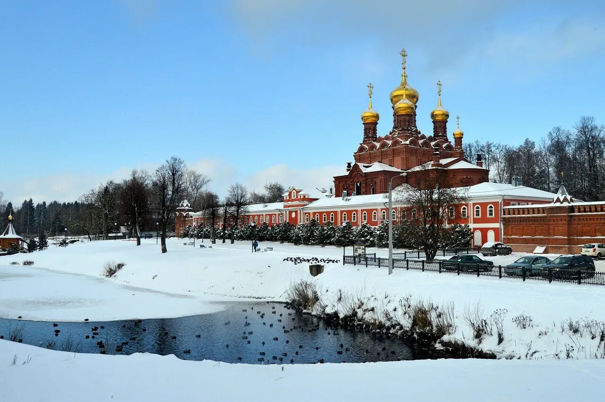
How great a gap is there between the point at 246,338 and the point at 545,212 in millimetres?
30029

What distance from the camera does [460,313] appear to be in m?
19.5

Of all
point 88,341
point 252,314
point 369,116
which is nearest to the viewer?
point 88,341

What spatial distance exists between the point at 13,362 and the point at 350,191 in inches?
2446

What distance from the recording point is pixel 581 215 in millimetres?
38438

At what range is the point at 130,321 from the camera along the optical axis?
79.1 feet

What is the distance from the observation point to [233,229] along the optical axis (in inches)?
2598

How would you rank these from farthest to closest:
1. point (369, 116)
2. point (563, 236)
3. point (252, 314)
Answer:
point (369, 116) > point (563, 236) > point (252, 314)

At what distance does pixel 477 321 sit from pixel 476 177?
4747 cm

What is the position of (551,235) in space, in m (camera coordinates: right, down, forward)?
(19.79, 2.71, 40.03)

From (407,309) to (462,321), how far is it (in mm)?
3098

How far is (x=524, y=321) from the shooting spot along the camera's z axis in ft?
55.9

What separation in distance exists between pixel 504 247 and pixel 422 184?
8.30m

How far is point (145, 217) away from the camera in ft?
241

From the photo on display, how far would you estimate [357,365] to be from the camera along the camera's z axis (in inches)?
473

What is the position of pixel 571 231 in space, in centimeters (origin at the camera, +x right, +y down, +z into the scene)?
(2080, 234, 3891)

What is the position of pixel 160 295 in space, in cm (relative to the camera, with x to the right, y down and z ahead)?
(-910, 605, 3238)

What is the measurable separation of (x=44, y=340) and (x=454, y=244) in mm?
34126

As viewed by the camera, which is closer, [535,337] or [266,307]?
[535,337]

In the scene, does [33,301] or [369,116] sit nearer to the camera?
[33,301]

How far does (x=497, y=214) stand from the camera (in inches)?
1811

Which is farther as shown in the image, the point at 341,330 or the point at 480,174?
the point at 480,174

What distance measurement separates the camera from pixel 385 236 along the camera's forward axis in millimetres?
50031
